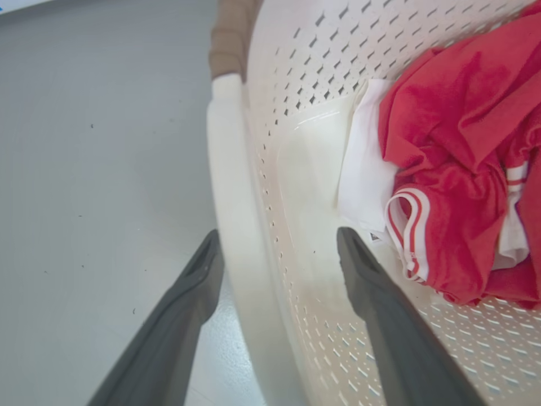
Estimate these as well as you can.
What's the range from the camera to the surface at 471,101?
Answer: About 173 mm
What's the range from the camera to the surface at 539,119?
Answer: About 146 mm
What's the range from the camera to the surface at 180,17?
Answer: About 218 mm
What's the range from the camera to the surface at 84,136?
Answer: About 212 mm
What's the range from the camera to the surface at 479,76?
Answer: About 167 mm
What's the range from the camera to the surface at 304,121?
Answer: About 210 mm
